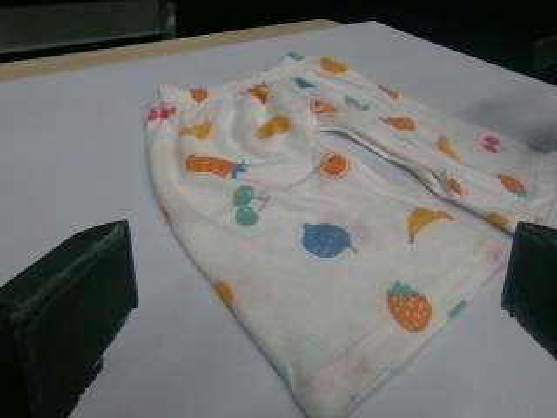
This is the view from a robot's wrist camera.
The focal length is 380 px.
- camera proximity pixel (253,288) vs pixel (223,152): pixel (253,288)
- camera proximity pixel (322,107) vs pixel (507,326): pixel (507,326)
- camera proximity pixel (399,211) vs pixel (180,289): pixel (180,289)
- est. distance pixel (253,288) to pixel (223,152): 12 centimetres
